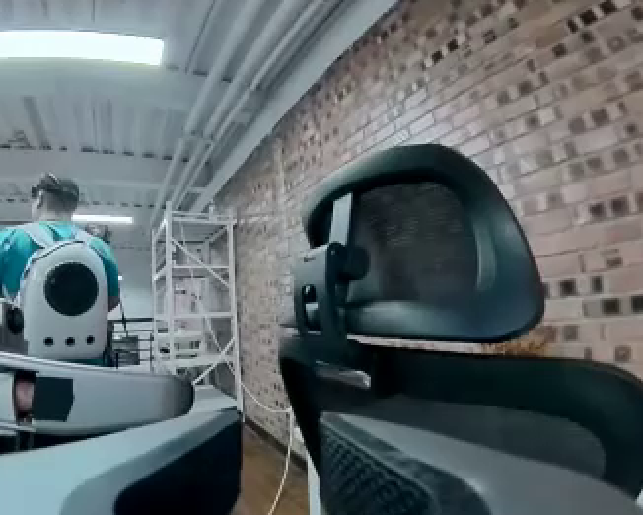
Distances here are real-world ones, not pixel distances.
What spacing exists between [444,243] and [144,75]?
100.48 inches

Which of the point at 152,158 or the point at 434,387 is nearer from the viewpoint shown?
the point at 434,387

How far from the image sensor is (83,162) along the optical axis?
2.745 meters

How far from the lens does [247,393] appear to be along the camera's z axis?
2.374 meters

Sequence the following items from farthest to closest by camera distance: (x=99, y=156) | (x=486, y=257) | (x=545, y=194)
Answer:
(x=99, y=156), (x=545, y=194), (x=486, y=257)

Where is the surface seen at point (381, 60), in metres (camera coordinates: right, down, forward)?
(0.300, -0.923, 1.258)

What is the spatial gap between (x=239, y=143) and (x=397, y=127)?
1822 millimetres

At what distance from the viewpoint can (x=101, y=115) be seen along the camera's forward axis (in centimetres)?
226.0

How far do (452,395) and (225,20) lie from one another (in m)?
2.357

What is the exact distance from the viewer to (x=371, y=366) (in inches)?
10.31

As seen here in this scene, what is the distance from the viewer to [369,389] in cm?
26.8

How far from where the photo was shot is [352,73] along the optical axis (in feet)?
4.645

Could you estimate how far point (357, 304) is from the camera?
273 millimetres

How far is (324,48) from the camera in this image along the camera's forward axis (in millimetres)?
1556

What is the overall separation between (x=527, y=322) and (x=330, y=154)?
4.921 ft

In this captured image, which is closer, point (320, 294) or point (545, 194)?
point (320, 294)

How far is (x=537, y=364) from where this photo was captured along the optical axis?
0.593 feet

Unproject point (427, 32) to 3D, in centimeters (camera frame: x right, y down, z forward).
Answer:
(45.6, -92.3, 104.9)

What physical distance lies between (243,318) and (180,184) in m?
1.856

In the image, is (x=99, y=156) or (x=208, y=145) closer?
(x=208, y=145)

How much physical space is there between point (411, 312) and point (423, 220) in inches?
3.34

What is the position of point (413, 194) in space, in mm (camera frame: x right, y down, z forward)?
(87, -59, 274)

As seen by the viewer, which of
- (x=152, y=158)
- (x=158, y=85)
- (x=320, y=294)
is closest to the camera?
(x=320, y=294)
